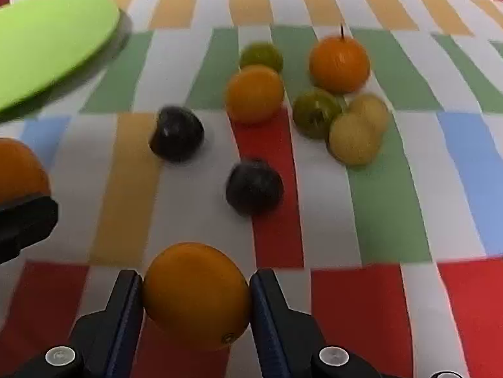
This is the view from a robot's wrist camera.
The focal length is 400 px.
Prompt: Suppose a light puff of air blows the smaller orange seen at <252, 91> slightly toward the camera's right. Do the smaller orange seen at <252, 91> and the small orange seen at <0, 170> end up closer together or further apart?
Response: further apart

Prompt: Sweeping your gaze from the left side of the picture, which of the smaller orange seen at <252, 91> or the small orange seen at <0, 170> would you notice later?
Response: the smaller orange

Prompt: If someone denied that the small orange seen at <0, 170> is nearer the camera than the smaller orange seen at <252, 91>, would they be right or wrong?
Response: wrong

Prompt: Which vertical edge of the frame is not the closest one to the green plate seen at <4, 56>, left or right?
Response: right

Prompt: Suppose a lens blur is added that grows stronger with distance from the camera. Which of the small orange seen at <0, 170> or the smaller orange seen at <252, 91> would be more blurred?
Response: the smaller orange

